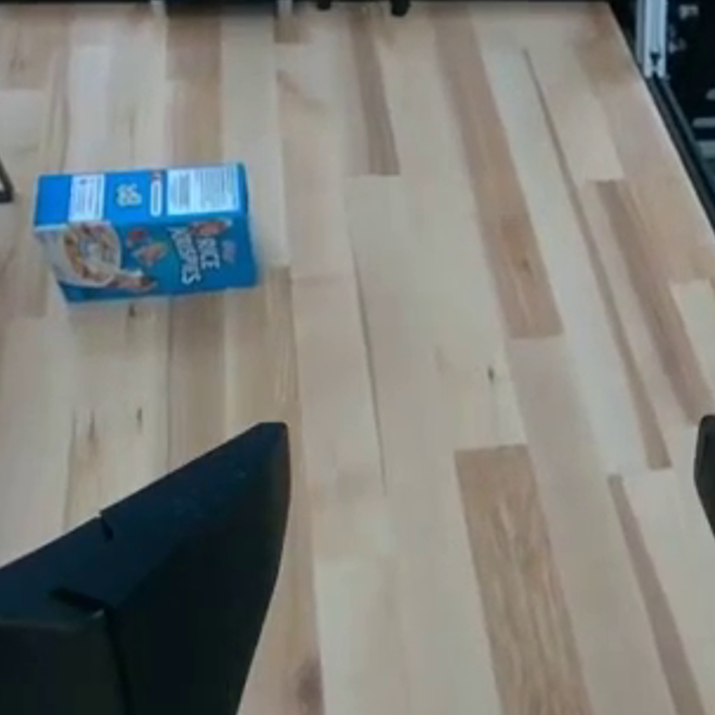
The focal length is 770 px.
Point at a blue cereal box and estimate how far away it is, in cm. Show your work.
Position in the image: (145, 232)
Edge pixels: (39, 239), (249, 227)
Size in pixels = sqrt((249 - 39)^2 + (239 - 227)^2) = 210 px
Physical size: about 11.9 cm
Distance = focal length * physical size / size in pixels = 770 * 11.9 / 210 = 43.6 cm
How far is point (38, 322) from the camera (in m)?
0.481
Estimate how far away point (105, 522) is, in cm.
7.4
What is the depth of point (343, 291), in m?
0.520
